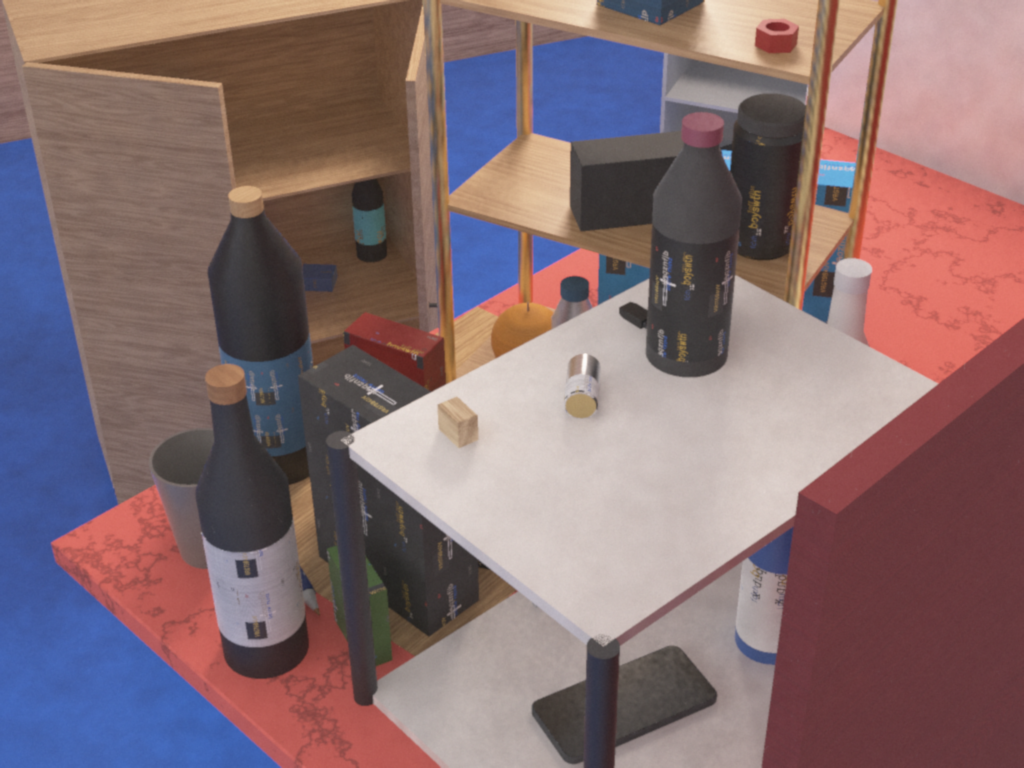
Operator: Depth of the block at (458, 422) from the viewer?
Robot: 1.12 m
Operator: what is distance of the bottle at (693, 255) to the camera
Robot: 1.13 m
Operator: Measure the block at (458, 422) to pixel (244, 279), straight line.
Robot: 0.36 m
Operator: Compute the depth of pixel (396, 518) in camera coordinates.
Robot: 1.31 m
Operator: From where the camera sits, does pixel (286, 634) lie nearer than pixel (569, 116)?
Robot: Yes
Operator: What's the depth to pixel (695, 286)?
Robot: 1.15 m
